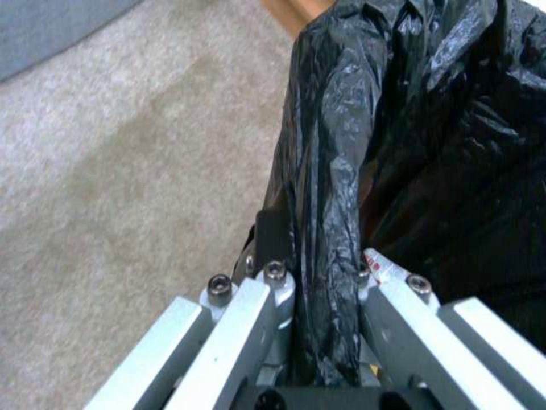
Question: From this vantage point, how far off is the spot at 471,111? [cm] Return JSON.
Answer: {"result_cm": 16.5}

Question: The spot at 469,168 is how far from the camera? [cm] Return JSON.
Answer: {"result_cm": 18.0}

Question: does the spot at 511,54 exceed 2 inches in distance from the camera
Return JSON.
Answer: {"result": true}

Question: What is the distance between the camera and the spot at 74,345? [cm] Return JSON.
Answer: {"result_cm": 30.1}

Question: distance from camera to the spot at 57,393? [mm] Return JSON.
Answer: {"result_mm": 283}

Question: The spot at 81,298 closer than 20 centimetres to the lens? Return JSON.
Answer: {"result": false}

